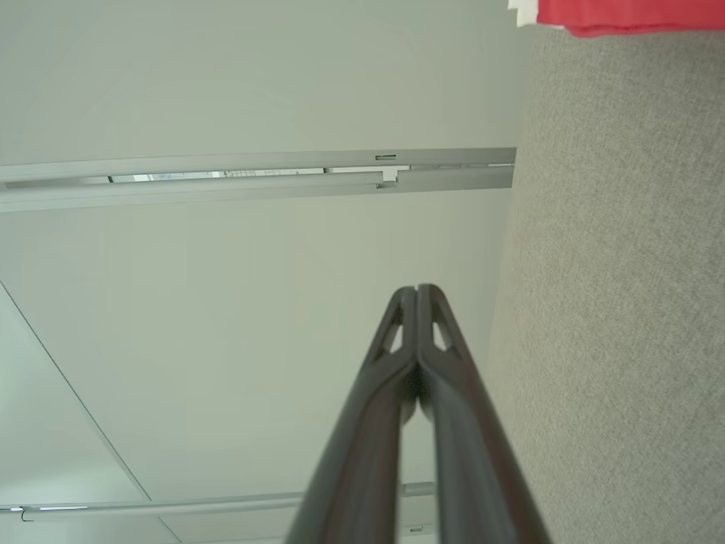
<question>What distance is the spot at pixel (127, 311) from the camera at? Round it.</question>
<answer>83 cm</answer>
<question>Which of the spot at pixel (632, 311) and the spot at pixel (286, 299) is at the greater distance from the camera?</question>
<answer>the spot at pixel (286, 299)</answer>
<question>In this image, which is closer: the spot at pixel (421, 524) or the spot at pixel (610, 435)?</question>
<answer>the spot at pixel (610, 435)</answer>
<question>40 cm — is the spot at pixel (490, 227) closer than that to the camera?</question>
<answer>no</answer>
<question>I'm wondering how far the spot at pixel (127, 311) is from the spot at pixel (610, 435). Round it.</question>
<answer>84 cm</answer>
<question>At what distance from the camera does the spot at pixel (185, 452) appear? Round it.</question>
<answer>108 cm</answer>
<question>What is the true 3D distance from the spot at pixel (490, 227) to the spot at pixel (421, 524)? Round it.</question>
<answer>84 cm</answer>
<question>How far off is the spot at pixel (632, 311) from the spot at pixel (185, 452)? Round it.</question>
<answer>113 cm</answer>
